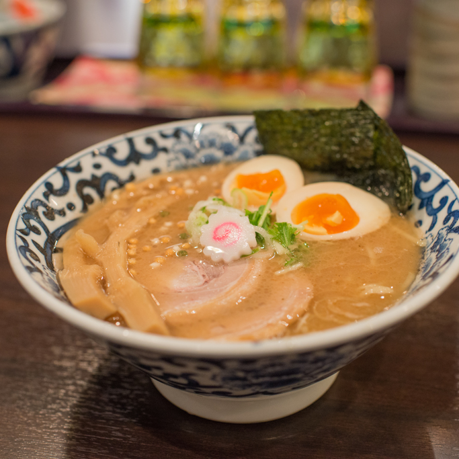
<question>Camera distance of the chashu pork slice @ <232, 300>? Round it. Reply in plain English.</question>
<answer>The chashu pork slice @ <232, 300> has a depth from the camera of 37 cm.</answer>
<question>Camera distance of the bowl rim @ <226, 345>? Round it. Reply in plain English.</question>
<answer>The bowl rim @ <226, 345> has a depth from the camera of 29 cm.</answer>
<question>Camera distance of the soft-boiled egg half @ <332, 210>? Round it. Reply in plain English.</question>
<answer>The soft-boiled egg half @ <332, 210> has a depth from the camera of 43 cm.</answer>
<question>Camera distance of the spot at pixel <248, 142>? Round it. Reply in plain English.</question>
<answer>The spot at pixel <248, 142> has a depth from the camera of 48 cm.</answer>
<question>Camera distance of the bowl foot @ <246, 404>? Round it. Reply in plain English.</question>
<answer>The bowl foot @ <246, 404> has a depth from the camera of 36 cm.</answer>
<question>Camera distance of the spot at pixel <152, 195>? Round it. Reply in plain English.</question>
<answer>The spot at pixel <152, 195> has a depth from the camera of 45 cm.</answer>
